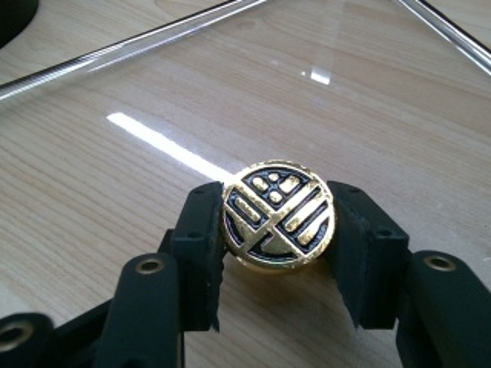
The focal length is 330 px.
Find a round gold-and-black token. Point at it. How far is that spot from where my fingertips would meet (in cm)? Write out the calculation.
Where the fingertips would meet: at (271, 203), depth: about 11.2 cm
Round gold-and-black token: at (278, 220), depth: about 8.7 cm
Forward = object depth - fingertip depth = 8.7 - 11.2 = -2.5 cm
Right of the fingertips: about 0.0 cm
Down from the fingertips: about 0.3 cm
Distance = sqrt(forward^2 + right^2 + down^2) = sqrt((-2.5)^2 + 0.0^2 + 0.3^2) = 2.5 cm
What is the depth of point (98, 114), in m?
0.156
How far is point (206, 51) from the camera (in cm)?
17.0
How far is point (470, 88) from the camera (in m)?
0.143
